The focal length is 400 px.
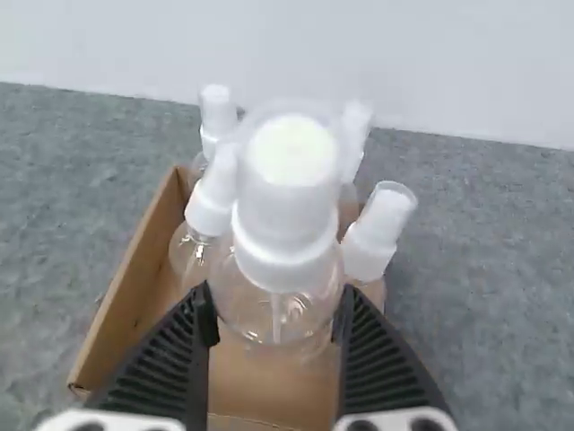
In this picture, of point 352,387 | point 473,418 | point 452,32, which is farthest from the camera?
point 452,32

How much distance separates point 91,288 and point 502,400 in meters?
0.278

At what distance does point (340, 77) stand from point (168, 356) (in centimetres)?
36.0

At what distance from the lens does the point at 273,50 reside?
38.3cm

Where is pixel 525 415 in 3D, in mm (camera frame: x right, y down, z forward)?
(143, 124, 251)

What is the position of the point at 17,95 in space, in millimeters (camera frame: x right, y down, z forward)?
(-284, -124, 415)

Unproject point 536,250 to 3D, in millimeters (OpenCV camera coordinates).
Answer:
(212, 30, 355)

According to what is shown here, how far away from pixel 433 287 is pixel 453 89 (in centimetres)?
21.9

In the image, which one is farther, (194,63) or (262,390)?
(194,63)

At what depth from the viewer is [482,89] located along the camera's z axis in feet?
1.374

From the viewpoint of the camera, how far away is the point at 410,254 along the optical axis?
0.343 m

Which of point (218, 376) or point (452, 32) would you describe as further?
point (452, 32)

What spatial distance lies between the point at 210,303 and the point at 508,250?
1.036 feet

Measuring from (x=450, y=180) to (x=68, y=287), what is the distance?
34.3cm

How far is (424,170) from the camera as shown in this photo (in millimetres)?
407

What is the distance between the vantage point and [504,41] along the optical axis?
0.376 meters

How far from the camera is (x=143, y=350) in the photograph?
0.094 m

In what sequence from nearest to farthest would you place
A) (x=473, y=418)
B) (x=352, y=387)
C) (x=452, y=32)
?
(x=352, y=387) → (x=473, y=418) → (x=452, y=32)

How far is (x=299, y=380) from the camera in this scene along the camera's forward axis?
25.4 centimetres

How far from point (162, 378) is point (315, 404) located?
0.183 m

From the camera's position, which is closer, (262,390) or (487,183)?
(262,390)

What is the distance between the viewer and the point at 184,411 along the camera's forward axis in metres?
0.082

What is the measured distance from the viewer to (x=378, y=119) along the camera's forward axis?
442 mm
